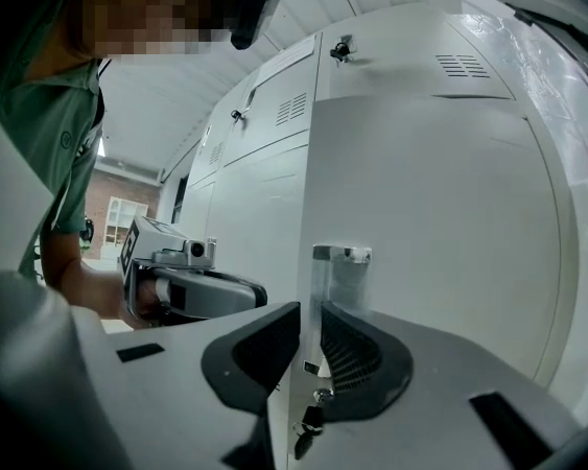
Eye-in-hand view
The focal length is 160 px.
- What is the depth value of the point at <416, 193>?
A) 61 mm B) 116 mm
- B) 116 mm
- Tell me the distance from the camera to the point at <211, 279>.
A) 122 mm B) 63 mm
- A) 122 mm
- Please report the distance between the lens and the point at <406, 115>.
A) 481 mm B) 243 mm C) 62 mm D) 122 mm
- D) 122 mm
